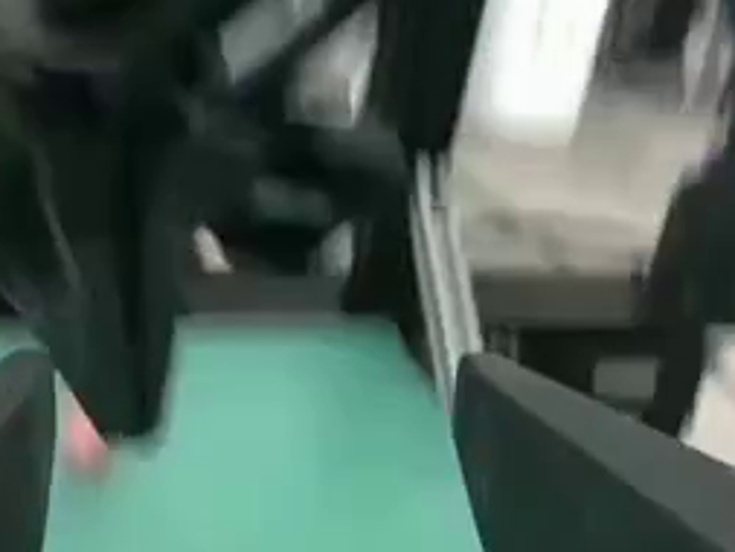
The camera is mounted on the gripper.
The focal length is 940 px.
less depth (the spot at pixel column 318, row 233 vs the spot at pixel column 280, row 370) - The spot at pixel column 318, row 233
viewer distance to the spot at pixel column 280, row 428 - 0.460 metres
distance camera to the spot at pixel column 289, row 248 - 0.328 metres
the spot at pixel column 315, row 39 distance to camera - 0.477 metres
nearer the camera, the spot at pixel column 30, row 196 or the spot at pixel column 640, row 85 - The spot at pixel column 30, row 196
